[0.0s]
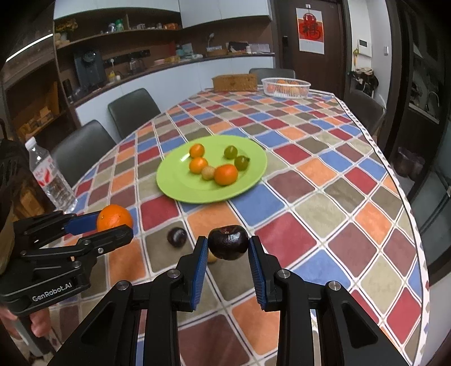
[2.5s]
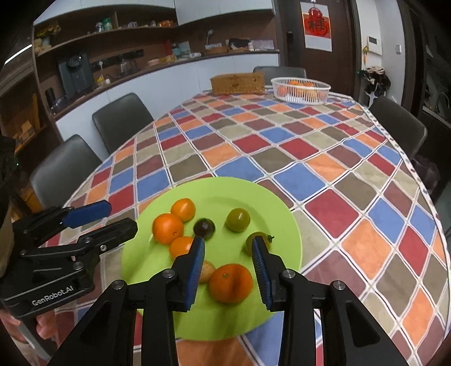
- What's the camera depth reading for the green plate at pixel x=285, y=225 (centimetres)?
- 19.2 centimeters
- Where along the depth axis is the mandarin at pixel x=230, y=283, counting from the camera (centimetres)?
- 13.7 centimeters
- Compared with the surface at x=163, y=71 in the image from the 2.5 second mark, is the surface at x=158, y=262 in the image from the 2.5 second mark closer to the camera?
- yep
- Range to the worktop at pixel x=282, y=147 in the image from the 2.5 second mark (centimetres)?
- 34.4 centimeters
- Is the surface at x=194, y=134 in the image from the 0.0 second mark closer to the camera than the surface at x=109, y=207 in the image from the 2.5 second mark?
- nope
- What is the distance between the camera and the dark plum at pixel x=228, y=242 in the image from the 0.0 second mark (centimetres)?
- 11.1 centimeters
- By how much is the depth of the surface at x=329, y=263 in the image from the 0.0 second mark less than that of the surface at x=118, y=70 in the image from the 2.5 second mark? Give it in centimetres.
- 84.8 centimeters
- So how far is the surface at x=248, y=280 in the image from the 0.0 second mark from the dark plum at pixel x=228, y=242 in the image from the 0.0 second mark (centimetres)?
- 10.4 centimeters
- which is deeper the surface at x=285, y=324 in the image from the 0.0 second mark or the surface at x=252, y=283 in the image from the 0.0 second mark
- the surface at x=252, y=283 in the image from the 0.0 second mark
